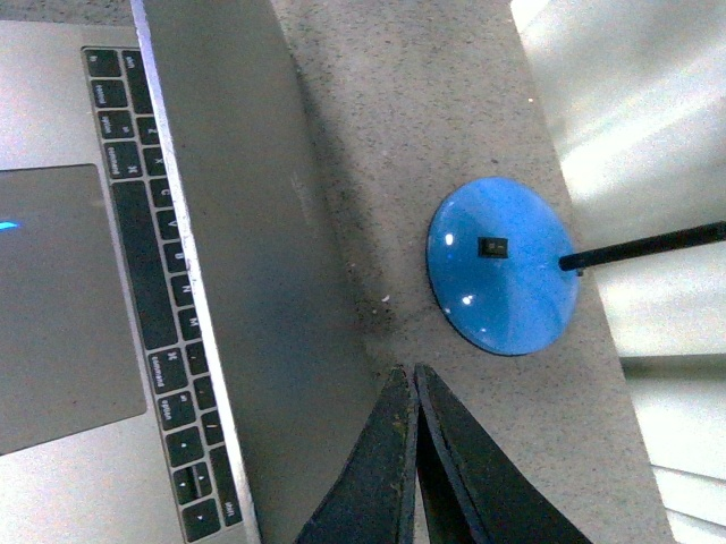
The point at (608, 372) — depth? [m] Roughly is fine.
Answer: 0.38
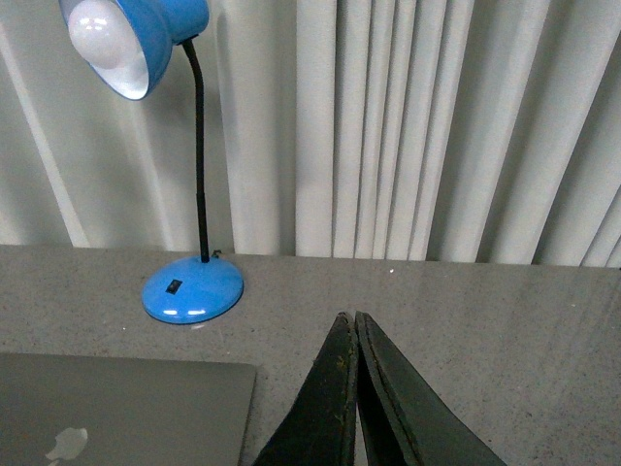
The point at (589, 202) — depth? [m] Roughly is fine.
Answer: 0.56
